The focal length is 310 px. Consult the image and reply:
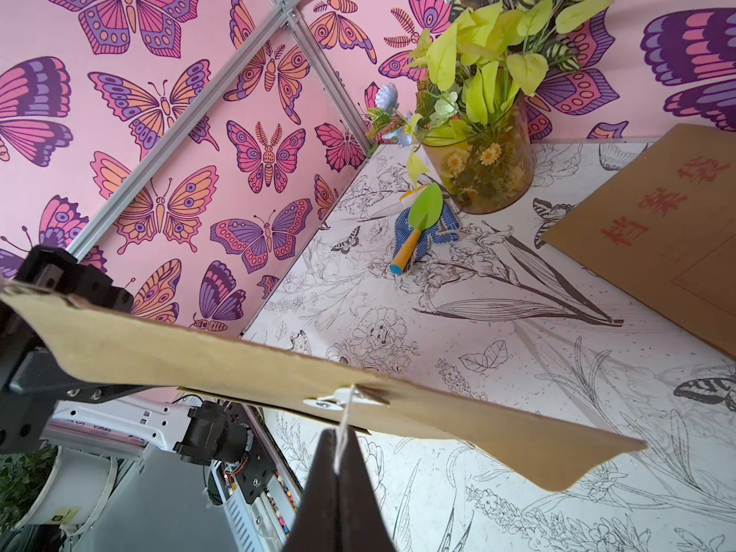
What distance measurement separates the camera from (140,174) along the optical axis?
596 millimetres

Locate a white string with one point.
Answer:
(342, 439)

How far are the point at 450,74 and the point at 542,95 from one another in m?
0.23

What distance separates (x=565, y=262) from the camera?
475mm

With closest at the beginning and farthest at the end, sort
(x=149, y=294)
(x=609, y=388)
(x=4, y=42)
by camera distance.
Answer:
(x=609, y=388) → (x=4, y=42) → (x=149, y=294)

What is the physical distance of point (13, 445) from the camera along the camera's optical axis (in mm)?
147

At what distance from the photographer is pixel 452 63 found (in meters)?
0.43

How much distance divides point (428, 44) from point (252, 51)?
434mm

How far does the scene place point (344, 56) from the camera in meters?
0.76

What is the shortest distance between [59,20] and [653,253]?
0.97 meters

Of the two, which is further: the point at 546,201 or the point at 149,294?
the point at 149,294

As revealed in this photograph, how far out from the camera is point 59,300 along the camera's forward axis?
0.08 metres

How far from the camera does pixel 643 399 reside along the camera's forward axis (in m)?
0.36

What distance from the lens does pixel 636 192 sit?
46.9cm

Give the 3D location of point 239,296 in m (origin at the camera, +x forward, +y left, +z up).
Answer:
(0.842, 0.367, -0.054)

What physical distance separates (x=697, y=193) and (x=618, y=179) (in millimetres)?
84

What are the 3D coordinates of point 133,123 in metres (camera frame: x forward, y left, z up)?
(0.585, 0.484, 0.293)

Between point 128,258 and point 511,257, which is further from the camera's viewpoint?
point 128,258
